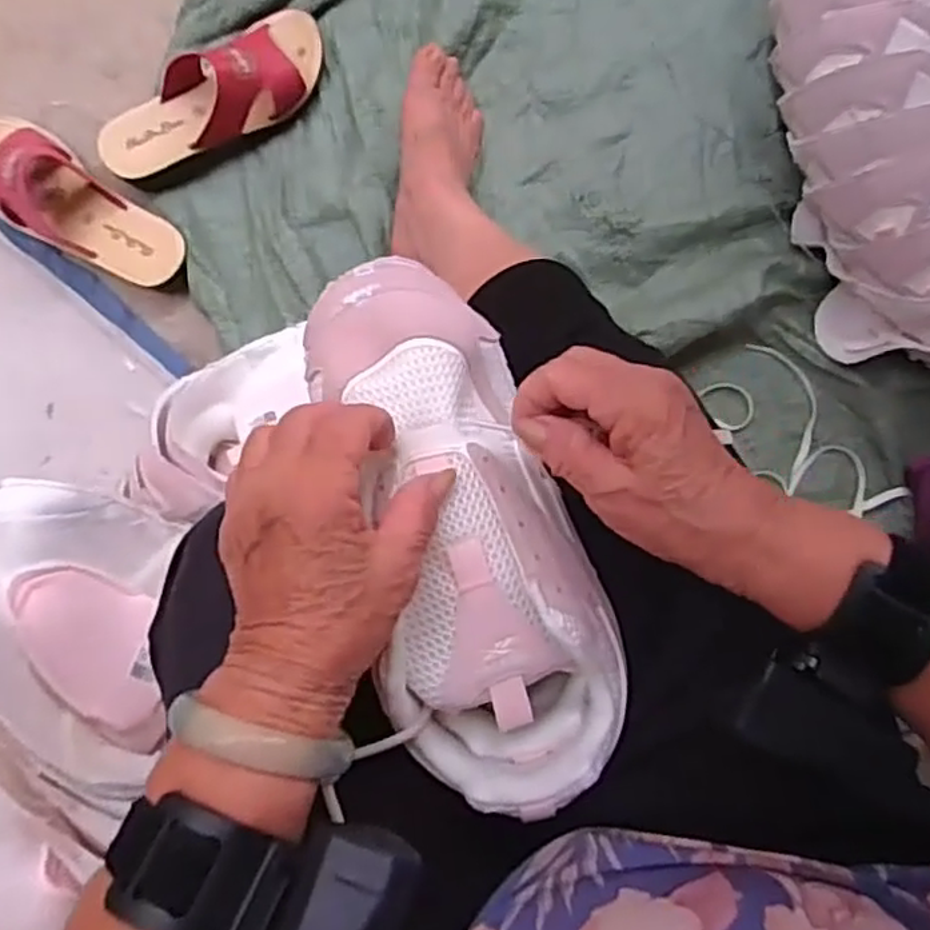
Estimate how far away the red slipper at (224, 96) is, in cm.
73.8
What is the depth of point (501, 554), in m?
0.348
